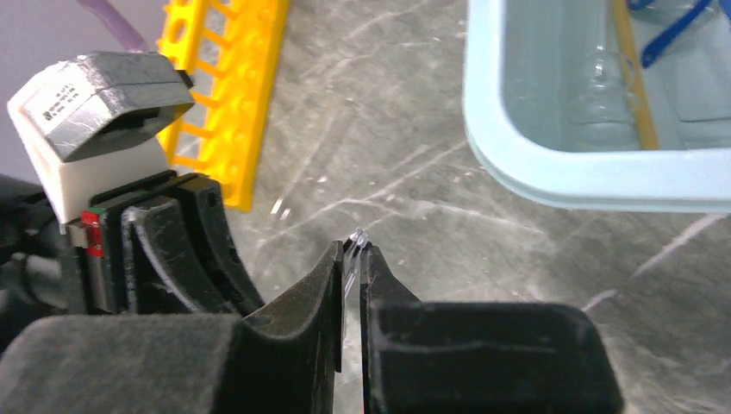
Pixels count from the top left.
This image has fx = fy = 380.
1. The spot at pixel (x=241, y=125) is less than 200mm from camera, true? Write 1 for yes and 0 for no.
0
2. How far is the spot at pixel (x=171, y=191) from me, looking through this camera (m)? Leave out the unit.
0.179
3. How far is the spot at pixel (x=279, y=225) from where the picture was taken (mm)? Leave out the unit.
334
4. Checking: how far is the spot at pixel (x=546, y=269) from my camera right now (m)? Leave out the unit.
0.224
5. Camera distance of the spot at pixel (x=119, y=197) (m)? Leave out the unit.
0.164
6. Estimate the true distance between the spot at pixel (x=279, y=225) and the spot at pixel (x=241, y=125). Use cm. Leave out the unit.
10.7
